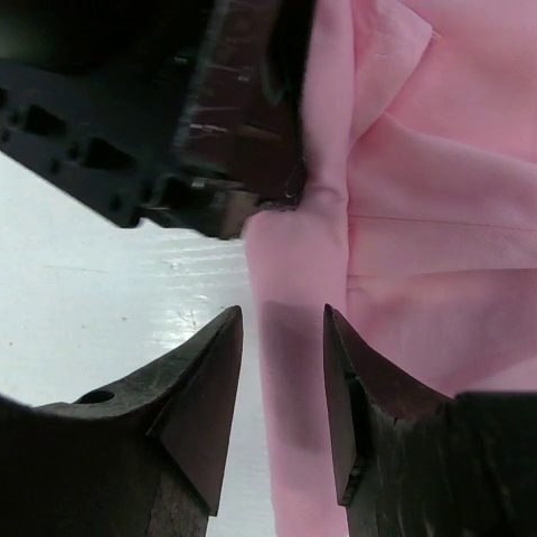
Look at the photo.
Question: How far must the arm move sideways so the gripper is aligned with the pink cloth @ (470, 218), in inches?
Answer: 2.7 in right

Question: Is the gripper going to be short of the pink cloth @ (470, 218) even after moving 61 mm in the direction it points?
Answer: no

